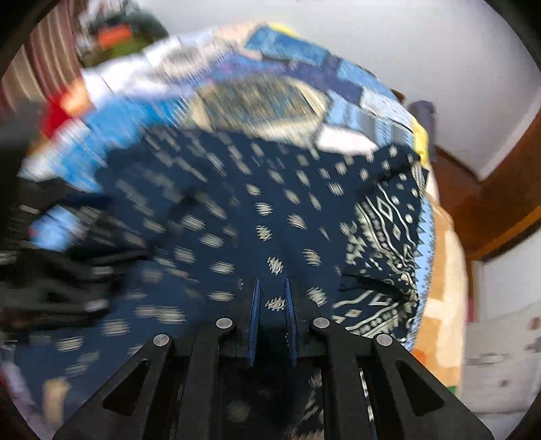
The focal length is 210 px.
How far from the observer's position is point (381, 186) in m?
0.20

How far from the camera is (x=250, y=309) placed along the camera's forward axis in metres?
0.09

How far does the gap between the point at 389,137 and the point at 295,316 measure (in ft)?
1.15

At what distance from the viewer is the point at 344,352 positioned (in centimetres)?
6.0

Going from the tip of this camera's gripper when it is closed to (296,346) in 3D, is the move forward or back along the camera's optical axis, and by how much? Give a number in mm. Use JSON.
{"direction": "back", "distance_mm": 60}

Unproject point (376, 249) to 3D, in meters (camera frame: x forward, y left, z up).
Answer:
(0.175, -0.096, -0.019)

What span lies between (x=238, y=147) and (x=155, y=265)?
0.467 feet

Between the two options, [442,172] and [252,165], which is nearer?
[252,165]

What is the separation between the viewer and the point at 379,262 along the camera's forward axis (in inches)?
6.06

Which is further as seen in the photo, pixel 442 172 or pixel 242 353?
pixel 442 172

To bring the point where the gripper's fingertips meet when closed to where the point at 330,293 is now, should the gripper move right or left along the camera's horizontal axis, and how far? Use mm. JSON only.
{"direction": "right", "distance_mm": 41}

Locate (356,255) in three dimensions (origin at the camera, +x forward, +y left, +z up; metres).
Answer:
(0.165, -0.071, -0.022)

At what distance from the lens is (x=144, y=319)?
0.364ft

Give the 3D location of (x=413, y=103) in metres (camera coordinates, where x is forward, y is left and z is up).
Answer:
(1.007, -0.987, 0.875)

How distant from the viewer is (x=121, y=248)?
13.0 cm

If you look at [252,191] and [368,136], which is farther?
[368,136]

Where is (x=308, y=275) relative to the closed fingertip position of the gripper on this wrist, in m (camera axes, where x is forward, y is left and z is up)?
(0.015, -0.024, 0.004)

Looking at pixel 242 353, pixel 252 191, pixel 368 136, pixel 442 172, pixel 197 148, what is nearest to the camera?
pixel 242 353

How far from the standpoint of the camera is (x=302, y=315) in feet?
0.28

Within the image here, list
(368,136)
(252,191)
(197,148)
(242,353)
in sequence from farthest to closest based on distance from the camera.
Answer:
(368,136) > (197,148) > (252,191) > (242,353)

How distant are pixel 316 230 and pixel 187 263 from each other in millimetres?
104

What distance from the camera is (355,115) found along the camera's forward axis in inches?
12.18

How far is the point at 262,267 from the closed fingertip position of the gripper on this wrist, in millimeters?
19

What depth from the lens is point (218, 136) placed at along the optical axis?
216 millimetres

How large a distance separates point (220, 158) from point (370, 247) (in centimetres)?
16.8

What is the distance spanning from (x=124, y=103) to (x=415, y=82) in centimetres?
161.1

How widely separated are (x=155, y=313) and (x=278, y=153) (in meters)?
0.18
